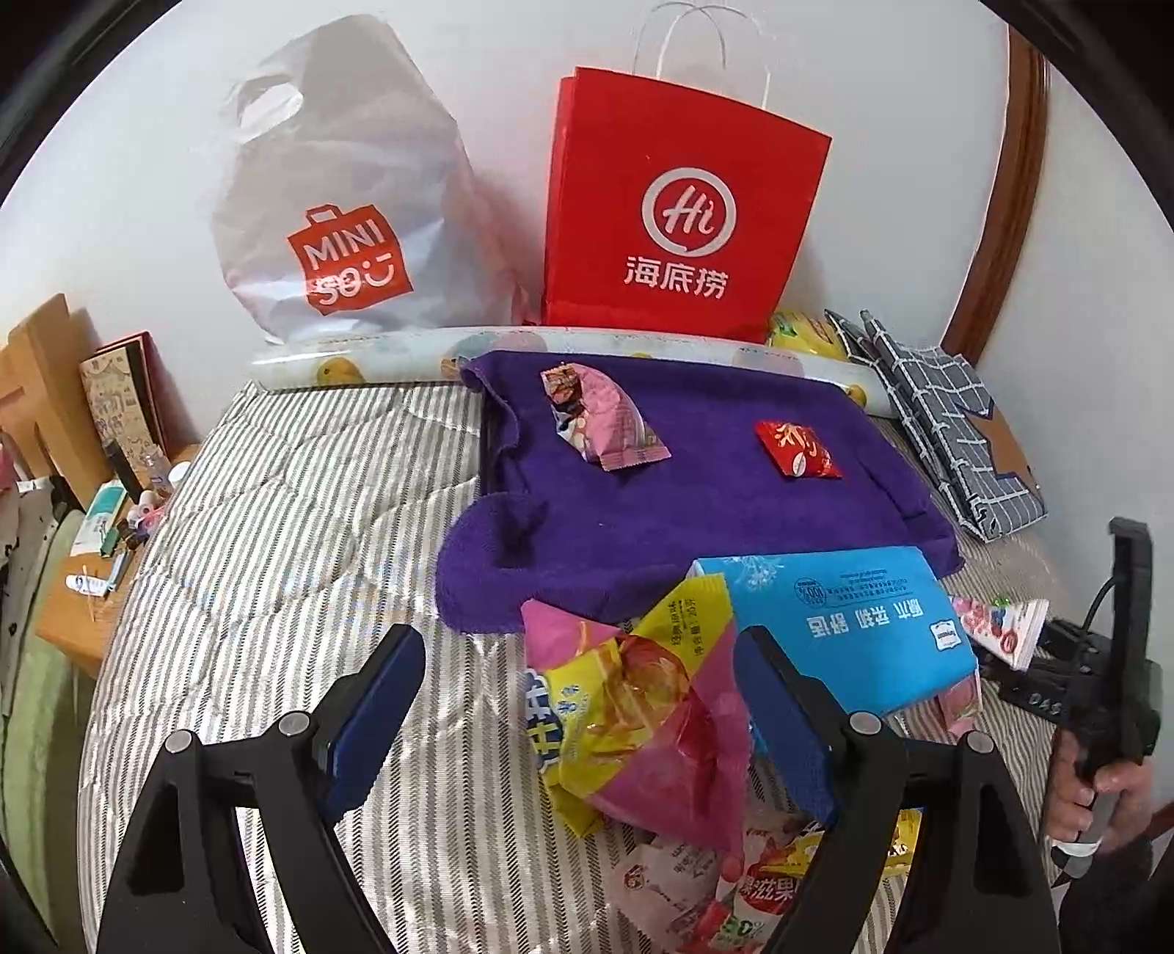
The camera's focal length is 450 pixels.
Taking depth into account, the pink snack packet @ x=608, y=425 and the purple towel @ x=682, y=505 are 6.9 cm apart.
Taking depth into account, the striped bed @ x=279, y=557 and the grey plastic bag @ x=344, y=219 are 24.3 cm apart.
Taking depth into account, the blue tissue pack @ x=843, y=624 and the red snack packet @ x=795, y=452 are 17.7 cm apart.
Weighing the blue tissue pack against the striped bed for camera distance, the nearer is the blue tissue pack.
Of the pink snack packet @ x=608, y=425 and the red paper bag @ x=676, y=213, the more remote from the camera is the red paper bag.
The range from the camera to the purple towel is 28.2 cm.
